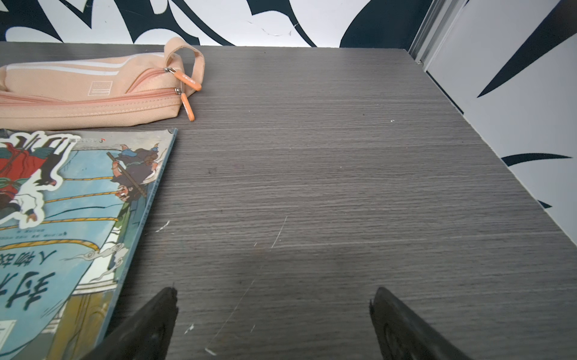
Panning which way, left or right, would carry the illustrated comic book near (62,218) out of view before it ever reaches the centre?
Right.
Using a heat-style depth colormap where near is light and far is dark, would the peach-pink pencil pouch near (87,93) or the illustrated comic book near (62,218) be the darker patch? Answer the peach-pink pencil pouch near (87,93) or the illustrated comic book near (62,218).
The peach-pink pencil pouch.
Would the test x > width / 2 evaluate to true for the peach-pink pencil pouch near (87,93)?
No.
